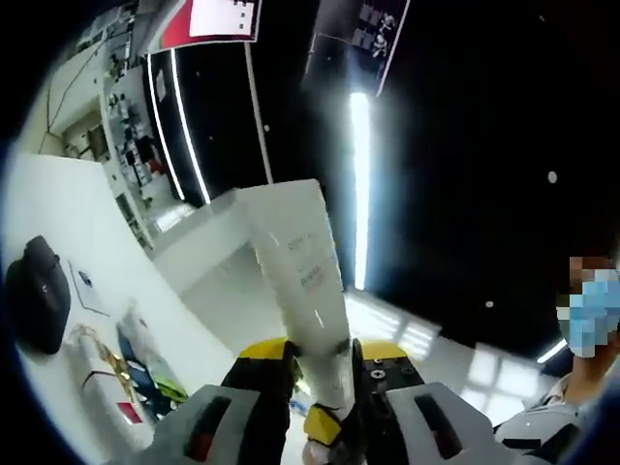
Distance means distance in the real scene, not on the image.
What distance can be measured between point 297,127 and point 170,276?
2.601 m

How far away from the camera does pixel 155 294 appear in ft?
1.553

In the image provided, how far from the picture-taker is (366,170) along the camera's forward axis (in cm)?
177.3

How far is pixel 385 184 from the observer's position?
2010mm

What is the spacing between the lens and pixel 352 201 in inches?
94.11

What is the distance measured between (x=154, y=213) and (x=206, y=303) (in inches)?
113.31

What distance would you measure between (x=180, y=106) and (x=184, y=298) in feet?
13.569

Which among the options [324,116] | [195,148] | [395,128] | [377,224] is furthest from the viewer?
[195,148]

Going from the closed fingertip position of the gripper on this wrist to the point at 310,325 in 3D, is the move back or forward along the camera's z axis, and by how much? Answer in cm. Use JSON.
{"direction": "back", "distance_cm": 2.8}

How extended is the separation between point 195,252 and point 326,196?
2010 mm

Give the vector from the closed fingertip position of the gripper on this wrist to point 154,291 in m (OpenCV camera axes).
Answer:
(-0.530, 0.099, 0.366)

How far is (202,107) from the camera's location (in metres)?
2.752

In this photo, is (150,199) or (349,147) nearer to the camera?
(349,147)

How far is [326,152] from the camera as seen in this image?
2193mm

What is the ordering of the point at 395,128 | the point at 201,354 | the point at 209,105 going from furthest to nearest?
the point at 209,105 > the point at 395,128 > the point at 201,354

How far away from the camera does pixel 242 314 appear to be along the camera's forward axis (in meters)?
2.950

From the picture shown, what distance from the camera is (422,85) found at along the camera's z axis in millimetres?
1196

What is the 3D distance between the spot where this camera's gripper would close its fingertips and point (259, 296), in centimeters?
335.0

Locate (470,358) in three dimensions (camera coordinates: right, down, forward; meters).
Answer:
(2.084, 1.579, 1.931)

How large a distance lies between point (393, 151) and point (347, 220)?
1.100 metres

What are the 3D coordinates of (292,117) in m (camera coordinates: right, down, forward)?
(-0.334, -1.540, 2.132)

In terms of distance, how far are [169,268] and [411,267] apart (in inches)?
126.73

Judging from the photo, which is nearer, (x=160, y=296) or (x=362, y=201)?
(x=160, y=296)

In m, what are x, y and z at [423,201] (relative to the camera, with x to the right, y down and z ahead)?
(1.055, -0.443, 1.858)

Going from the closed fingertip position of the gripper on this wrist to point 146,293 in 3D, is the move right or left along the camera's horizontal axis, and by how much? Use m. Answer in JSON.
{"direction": "left", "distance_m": 0.449}

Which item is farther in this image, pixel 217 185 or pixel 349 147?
pixel 217 185

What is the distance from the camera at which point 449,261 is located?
2.017 meters
